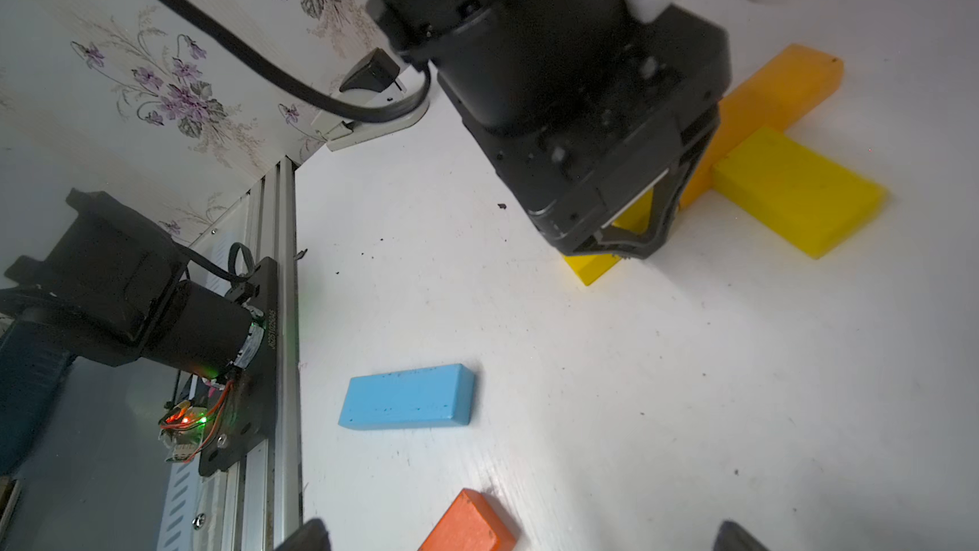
Report the depth value at the light blue block at column 423, row 397.
[A] 14.9 cm
[B] 7.6 cm
[C] 10.6 cm
[D] 20.9 cm
[D] 20.9 cm
The yellow block at column 804, row 194 from the light blue block at column 423, row 397, distance?
[A] 19.6 cm
[B] 6.1 cm
[C] 11.0 cm
[D] 35.2 cm
[A] 19.6 cm
Determine the physical width of the light blue block at column 423, row 397.
[A] 3.1 cm
[B] 6.4 cm
[A] 3.1 cm
Estimate the actual length of the yellow block at column 804, row 194.
[A] 2.9 cm
[B] 6.1 cm
[B] 6.1 cm
